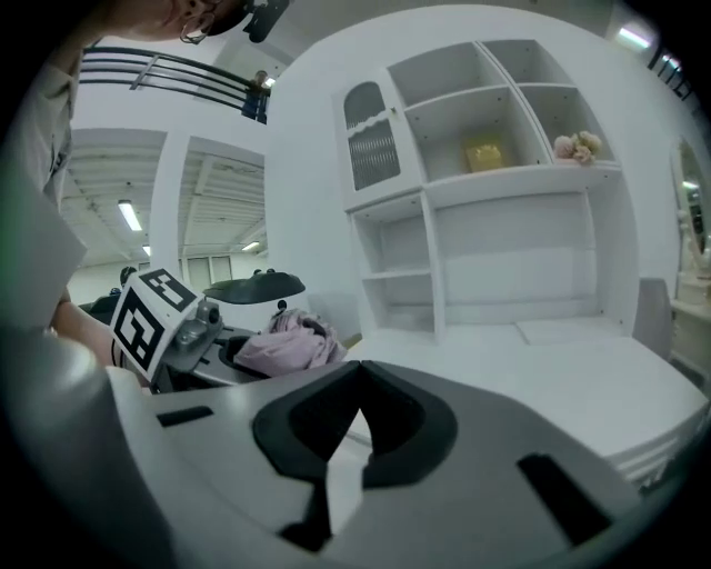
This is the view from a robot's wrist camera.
Input: Which has more distance from the camera: the surface at x=216, y=368 or the surface at x=283, y=215?
Output: the surface at x=283, y=215
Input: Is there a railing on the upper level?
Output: Yes, a dark one.
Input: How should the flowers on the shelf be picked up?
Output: Gently, without crushing the petals.
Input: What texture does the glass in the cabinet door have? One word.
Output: Ribbed
Input: What's the z-distance of the surface at x=381, y=127 from the camera in cm?
Output: roughly 46.6 cm
Input: Does the camera see the surface at x=476, y=330 from a shorter distance than the spot at x=287, y=340? Write 1 for yes and 0 for no.
Output: 0
